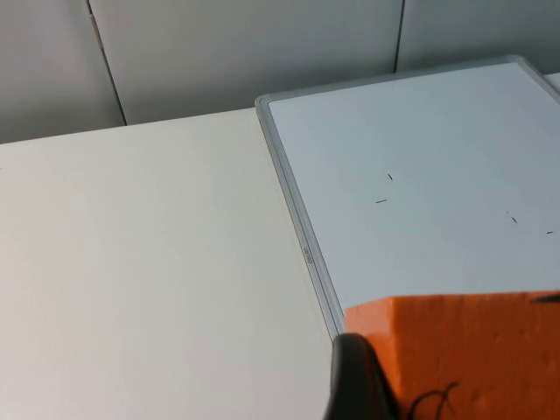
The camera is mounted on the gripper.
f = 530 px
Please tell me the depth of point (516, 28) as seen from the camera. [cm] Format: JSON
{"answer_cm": 77.6}

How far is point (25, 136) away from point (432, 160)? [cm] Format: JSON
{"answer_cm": 55.1}

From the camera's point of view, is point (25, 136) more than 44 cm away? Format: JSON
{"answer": true}

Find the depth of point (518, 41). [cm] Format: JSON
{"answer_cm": 79.2}

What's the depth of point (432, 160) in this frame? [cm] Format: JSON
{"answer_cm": 63.5}

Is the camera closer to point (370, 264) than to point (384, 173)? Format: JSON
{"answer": true}

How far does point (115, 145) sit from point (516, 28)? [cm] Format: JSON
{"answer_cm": 58.4}

